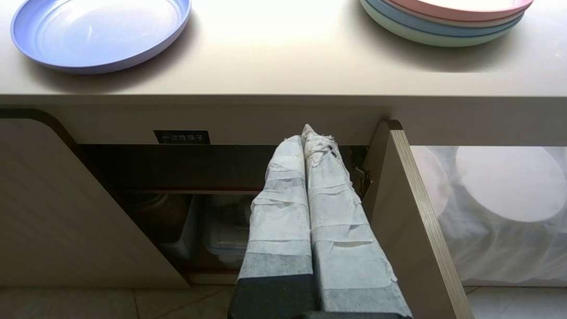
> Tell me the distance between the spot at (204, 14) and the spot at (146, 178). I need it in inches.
around 17.9 inches
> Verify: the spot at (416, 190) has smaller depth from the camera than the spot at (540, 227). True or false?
true
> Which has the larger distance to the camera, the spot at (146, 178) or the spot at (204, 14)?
the spot at (146, 178)
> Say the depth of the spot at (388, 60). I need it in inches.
around 14.3 inches
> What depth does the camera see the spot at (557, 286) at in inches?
around 41.8 inches
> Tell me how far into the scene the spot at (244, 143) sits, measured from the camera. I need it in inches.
around 16.5 inches
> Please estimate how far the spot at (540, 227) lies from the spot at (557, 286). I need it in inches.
around 20.5 inches
